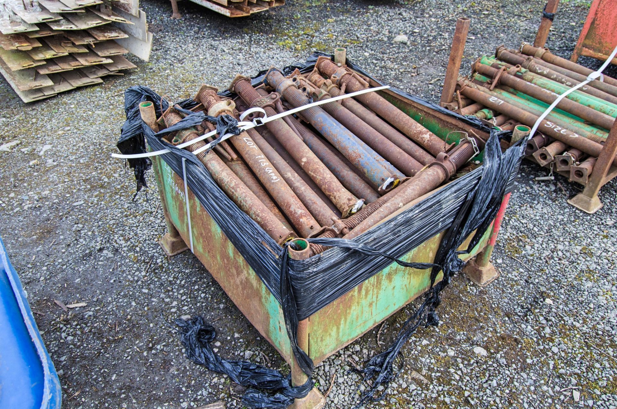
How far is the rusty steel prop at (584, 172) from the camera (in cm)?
409.4
